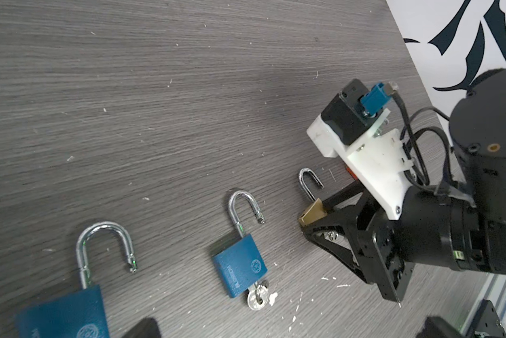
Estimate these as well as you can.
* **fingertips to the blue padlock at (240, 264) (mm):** 132
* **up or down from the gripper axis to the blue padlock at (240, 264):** down
